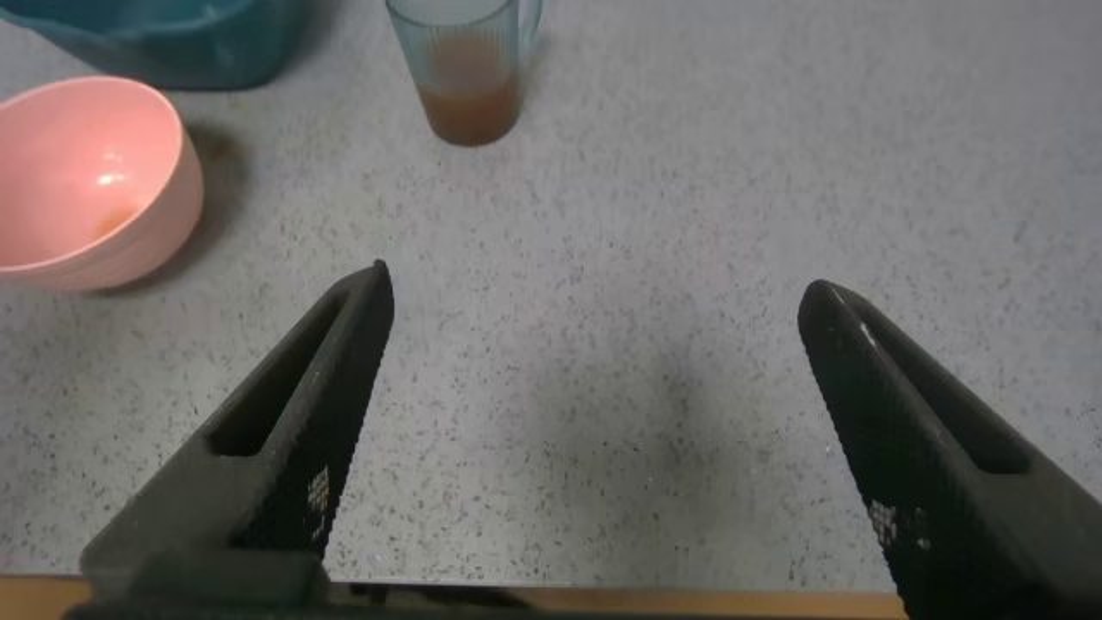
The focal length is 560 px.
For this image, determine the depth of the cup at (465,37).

33.7 cm

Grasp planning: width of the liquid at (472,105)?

7.3 cm

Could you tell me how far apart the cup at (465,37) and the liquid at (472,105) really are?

5.6 cm

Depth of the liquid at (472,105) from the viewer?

38.8 cm

